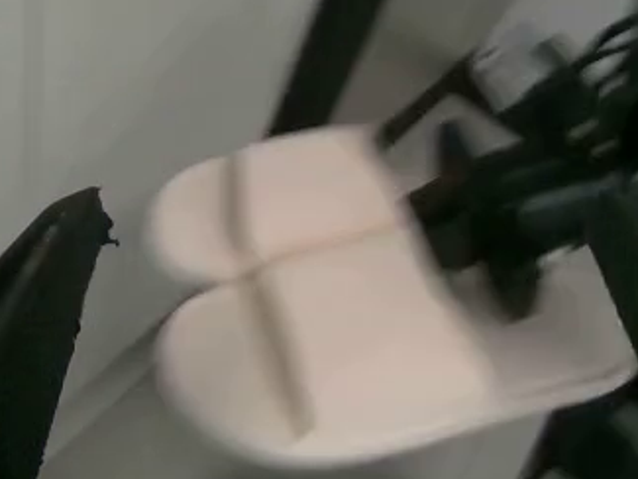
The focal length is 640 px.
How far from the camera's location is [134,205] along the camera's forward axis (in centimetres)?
45.2

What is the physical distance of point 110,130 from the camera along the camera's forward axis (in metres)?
0.382

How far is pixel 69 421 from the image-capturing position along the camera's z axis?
0.668 m

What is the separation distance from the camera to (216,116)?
0.501 meters

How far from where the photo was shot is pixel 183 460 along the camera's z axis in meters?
0.827

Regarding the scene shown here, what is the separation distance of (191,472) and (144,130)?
556 millimetres

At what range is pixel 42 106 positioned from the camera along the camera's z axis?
12.56 inches

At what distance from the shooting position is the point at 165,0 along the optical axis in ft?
1.219

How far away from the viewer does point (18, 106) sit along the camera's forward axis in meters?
0.305

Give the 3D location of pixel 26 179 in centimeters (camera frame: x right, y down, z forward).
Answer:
(-16.0, -3.3, 33.5)

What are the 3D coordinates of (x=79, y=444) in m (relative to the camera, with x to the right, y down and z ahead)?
(-0.253, 0.214, 0.649)

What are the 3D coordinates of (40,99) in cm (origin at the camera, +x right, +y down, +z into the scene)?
(-14.4, -7.2, 31.7)

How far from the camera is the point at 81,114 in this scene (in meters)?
0.351
